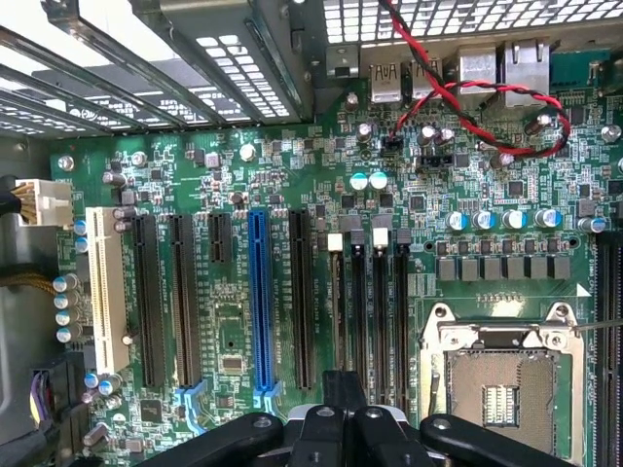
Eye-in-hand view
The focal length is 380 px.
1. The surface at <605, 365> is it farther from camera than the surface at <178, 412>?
no
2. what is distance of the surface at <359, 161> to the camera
18.9 cm
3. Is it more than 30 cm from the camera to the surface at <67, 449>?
no
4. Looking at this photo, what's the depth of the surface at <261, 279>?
19.1 cm
